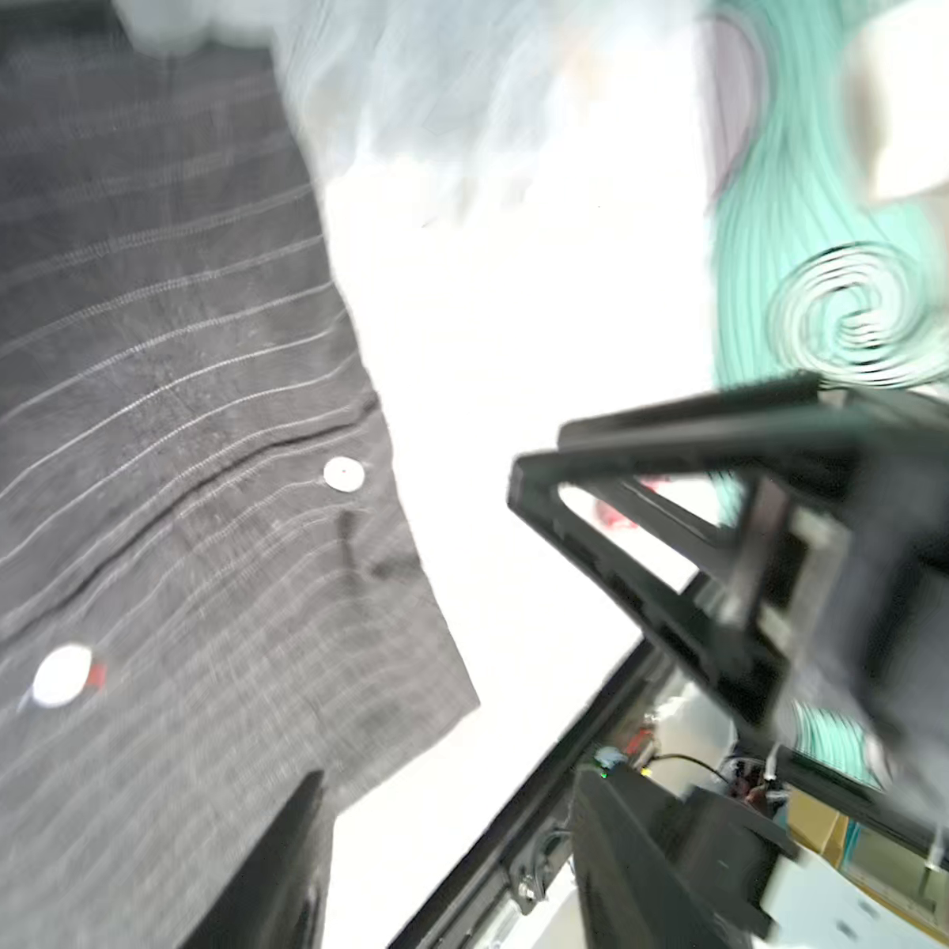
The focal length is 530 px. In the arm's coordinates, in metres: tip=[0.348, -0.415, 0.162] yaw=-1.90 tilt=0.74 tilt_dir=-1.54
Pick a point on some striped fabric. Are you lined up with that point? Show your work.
Striped fabric: at (38, 393)
Spot straight below the gripper: (197, 562)
Gap right in the picture ≈ -0.040 m
Gap up in the picture ≈ 0.060 m
Picture right, in the arm's axes = (cos(yaw), sin(yaw)) = (cos(-1.90), sin(-1.90)) = (-0.323, -0.946)
Picture up, in the arm's axes = (-sin(yaw), cos(yaw)) = (0.946, -0.323)
Move = gap right × picture right + gap up × picture up = -0.040 × (-0.323, -0.946) + 0.060 × (0.946, -0.323) = (0.070, 0.018) m
Goal = tip + move = (0.348, -0.415) + (0.070, 0.018) = (0.418, -0.397) m
Length of the move = √(0.070² + 0.018²) = 0.072 m
Lined up (within 0.02 m)? 0.072 ≥ 0.02, so no
